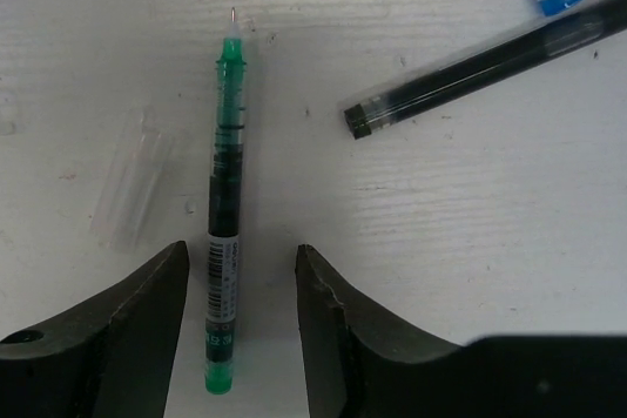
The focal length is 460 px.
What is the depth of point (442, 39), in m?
0.128
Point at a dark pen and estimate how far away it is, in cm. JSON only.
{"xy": [608, 17], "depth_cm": 11.9}
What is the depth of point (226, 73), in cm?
12.8
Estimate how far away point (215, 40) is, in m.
0.132
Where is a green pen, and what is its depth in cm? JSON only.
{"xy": [226, 189], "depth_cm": 13.7}
